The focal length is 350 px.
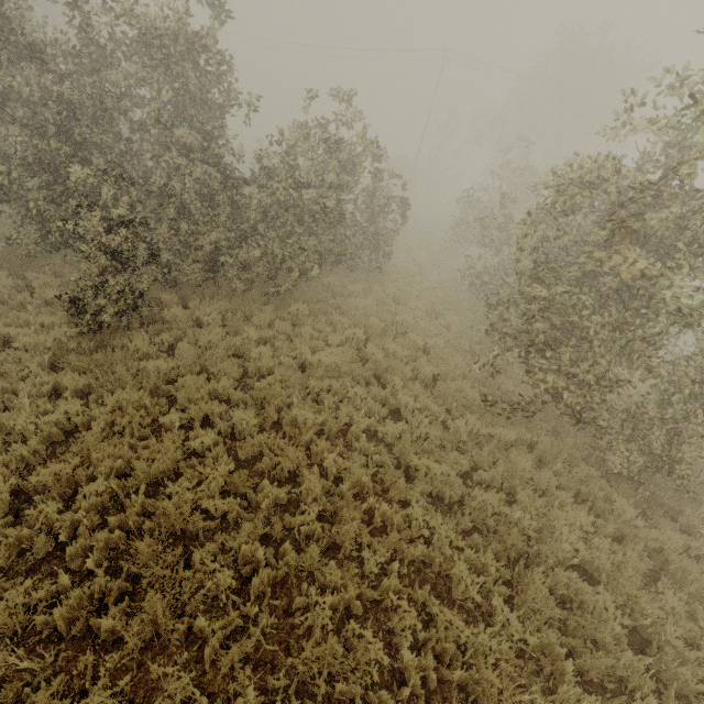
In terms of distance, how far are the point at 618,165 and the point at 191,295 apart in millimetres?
9853

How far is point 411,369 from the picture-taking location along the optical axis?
9227 millimetres

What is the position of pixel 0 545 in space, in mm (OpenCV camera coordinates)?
(-4321, 2374, 4328)

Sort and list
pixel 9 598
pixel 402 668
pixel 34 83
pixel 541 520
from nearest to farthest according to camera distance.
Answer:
pixel 9 598
pixel 402 668
pixel 541 520
pixel 34 83

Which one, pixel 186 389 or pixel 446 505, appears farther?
pixel 186 389

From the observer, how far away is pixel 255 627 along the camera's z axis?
421 centimetres

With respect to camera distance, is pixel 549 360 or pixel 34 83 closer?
pixel 549 360

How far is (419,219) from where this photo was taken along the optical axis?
87.4ft

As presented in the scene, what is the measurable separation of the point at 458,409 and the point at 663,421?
3679mm

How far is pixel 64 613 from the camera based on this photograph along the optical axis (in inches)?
148

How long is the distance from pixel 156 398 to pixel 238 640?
4191 mm

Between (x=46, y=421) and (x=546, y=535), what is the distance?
326 inches

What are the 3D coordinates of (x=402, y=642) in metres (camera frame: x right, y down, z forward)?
(0.60, 3.48, 4.21)

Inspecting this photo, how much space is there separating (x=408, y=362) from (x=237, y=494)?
563 centimetres

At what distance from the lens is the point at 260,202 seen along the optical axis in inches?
385

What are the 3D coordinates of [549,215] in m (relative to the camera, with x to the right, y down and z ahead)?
(3.69, -2.56, 6.58)

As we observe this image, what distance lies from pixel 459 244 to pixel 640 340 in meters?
15.1

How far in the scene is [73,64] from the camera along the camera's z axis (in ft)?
25.7

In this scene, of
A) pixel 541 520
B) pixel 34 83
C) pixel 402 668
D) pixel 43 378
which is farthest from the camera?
pixel 34 83

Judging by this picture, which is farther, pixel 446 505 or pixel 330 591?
pixel 446 505

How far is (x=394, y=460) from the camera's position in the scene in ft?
21.6

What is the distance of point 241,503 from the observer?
17.5 feet

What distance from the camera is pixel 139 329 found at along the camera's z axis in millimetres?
8516
